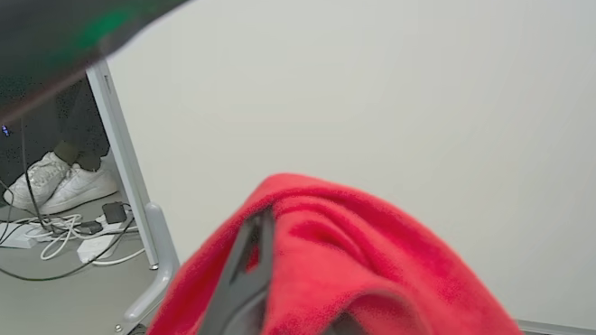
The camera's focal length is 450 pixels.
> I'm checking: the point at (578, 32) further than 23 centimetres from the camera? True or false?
True
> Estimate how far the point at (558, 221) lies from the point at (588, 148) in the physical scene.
About 10.9 centimetres
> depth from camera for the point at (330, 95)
About 66.2 centimetres
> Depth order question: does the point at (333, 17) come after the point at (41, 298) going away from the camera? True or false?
False
